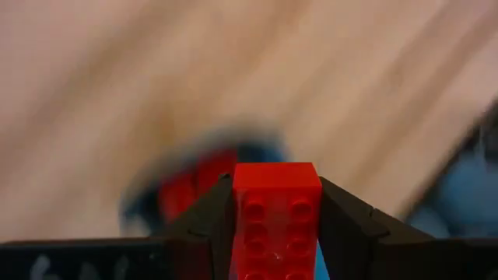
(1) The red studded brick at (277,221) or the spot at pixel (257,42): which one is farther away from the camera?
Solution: the spot at pixel (257,42)
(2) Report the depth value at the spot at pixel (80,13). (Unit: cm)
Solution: roughly 16.1 cm
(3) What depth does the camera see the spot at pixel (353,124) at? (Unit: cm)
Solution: roughly 23.8 cm
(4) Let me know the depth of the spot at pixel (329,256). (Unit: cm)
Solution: roughly 8.3 cm
